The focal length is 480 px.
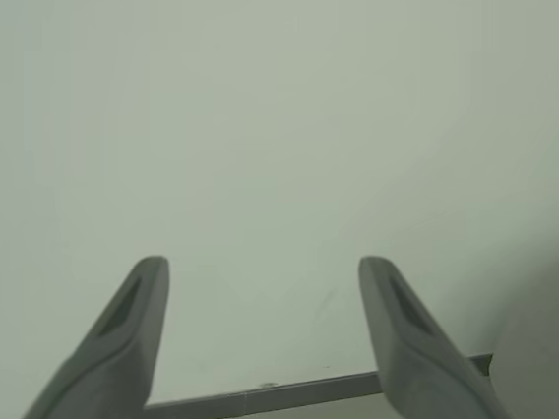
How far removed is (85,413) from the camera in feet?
0.226

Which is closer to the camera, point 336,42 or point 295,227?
point 336,42

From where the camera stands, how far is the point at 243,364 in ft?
2.112

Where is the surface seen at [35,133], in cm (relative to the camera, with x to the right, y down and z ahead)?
(-22.1, -6.9, 43.3)

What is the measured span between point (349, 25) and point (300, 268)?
28.0 cm

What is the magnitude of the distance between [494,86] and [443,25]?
98mm

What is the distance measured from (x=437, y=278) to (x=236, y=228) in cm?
29.1

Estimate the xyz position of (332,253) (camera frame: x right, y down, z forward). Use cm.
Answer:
(6.3, 5.3, 58.5)

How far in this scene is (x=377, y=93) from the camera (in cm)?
49.4

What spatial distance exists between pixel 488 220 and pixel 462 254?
0.055 m

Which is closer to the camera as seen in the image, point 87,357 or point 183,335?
point 87,357

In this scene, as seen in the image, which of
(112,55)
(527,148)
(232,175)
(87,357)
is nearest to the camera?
(87,357)

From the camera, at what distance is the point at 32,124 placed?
43.0cm

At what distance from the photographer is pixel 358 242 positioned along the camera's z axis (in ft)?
1.920

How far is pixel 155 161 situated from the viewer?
18.67 inches

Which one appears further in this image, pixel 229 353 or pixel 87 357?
pixel 229 353

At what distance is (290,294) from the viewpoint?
1.975 feet

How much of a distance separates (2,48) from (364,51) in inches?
12.70

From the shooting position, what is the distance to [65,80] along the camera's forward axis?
41.8 cm

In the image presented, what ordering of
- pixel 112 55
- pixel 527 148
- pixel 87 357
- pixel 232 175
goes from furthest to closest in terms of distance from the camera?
pixel 527 148 → pixel 232 175 → pixel 112 55 → pixel 87 357

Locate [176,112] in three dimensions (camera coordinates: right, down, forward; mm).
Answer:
(-97, -92, 455)

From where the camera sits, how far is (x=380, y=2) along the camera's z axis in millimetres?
449

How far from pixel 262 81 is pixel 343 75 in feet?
0.269
